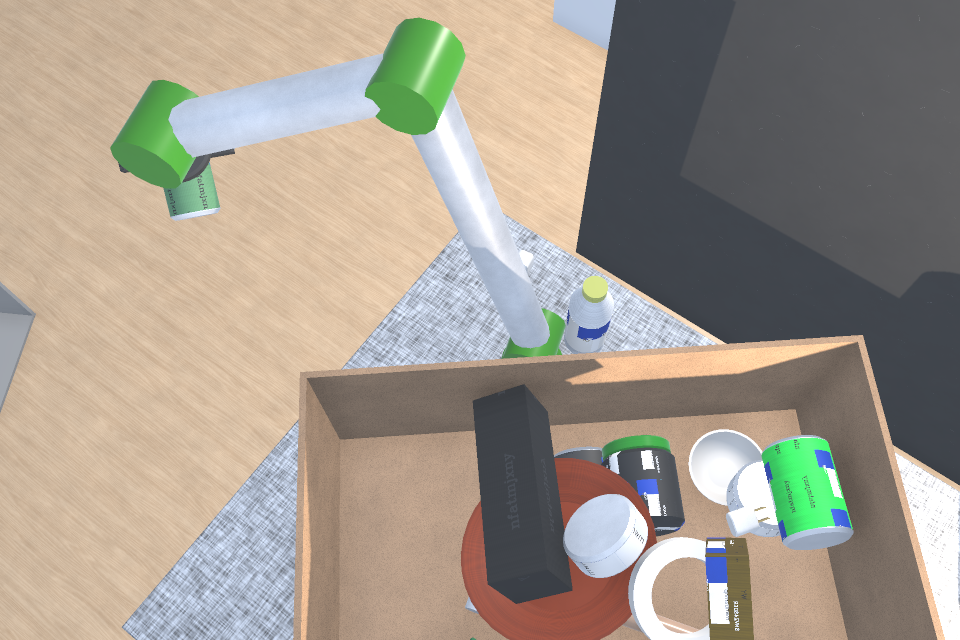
The real-world distance between the point at (x=686, y=469) and the box at pixel (x=519, y=497) is approximately 29 cm.
The can at pixel (x=806, y=493) sits 94 cm from the camera.
Seen from the camera, the box at pixel (x=519, y=497) lies at a depth of 91 cm.
In this image, the depth of the point at (x=903, y=32) is roughly 106 cm.
Between the bowl at pixel (x=720, y=461) and the point at (x=47, y=109), the one that lies farther from the camera is the point at (x=47, y=109).
Between the point at (x=393, y=6) and the plug at pixel (x=744, y=520), the one that lies farther from the camera is the point at (x=393, y=6).
The distance of the plug at pixel (x=744, y=520) from the can at pixel (x=806, y=493) is about 8 cm.
The point at (x=836, y=462) lies at roughly 101 cm from the camera.
